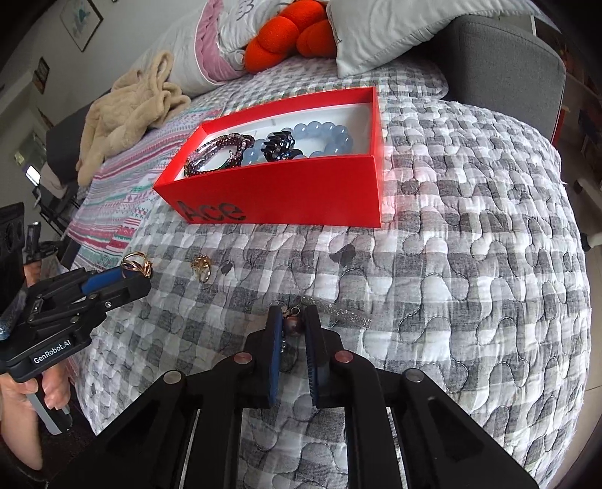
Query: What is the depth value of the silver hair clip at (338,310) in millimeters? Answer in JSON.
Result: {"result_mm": 124}
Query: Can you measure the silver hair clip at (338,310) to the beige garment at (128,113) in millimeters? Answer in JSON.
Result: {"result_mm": 1147}
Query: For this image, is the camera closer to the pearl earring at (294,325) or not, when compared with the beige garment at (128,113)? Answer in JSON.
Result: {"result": true}
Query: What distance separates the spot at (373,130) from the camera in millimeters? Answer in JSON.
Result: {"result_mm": 104}
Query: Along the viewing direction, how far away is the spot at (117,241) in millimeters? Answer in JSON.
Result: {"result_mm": 346}
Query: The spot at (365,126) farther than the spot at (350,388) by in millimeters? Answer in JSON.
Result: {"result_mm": 68}
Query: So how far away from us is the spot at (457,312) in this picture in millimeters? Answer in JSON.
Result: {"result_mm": 98}
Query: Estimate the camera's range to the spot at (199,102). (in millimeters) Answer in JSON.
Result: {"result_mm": 643}
